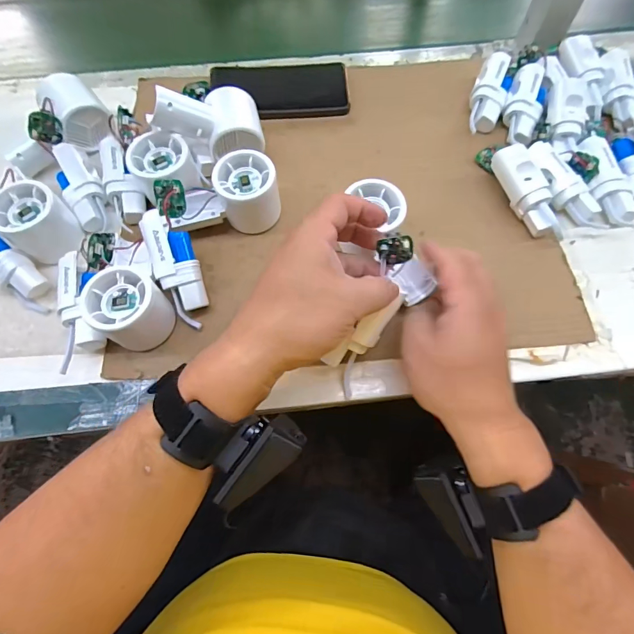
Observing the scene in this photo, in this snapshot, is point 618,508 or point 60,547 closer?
point 60,547

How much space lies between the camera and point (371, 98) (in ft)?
1.504

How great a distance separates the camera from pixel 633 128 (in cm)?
40.4

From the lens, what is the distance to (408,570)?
382mm

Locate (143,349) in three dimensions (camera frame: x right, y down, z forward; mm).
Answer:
(-155, 29, 345)

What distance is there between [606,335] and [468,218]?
167mm

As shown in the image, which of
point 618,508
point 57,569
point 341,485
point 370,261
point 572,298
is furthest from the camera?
point 618,508

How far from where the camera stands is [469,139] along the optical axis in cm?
43.1

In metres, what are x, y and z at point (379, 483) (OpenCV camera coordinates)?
(0.066, 0.176, 0.409)

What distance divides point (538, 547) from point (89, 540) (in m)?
0.271

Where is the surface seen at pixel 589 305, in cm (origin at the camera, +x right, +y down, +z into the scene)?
(25.8, -1.1, 36.7)

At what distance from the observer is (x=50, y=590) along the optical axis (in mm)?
220

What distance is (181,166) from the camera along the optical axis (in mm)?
367

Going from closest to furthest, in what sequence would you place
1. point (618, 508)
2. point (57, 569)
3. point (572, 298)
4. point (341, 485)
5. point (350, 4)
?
point (57, 569), point (572, 298), point (341, 485), point (618, 508), point (350, 4)

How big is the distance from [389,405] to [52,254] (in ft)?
1.231

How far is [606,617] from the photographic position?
0.215 meters

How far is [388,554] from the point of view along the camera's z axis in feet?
1.267

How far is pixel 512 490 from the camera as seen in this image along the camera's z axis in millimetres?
250

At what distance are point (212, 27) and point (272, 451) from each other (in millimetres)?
971

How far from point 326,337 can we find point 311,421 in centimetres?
20.8

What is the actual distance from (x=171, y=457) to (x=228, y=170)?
0.258 m

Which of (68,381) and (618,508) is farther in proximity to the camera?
(618,508)

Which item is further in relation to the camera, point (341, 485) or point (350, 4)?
point (350, 4)
